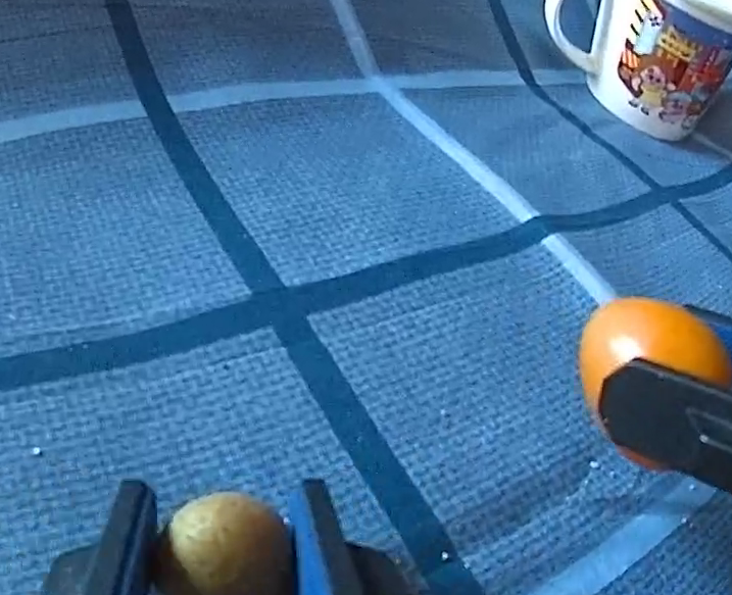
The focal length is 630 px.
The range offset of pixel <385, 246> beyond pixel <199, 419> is six centimetres.
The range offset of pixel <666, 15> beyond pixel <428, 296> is nine centimetres.
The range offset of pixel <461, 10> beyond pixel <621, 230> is seven centimetres.
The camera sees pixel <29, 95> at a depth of twenty centimetres.
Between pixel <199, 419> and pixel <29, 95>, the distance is fifteen centimetres.
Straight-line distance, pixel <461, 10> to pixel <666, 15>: eleven centimetres.
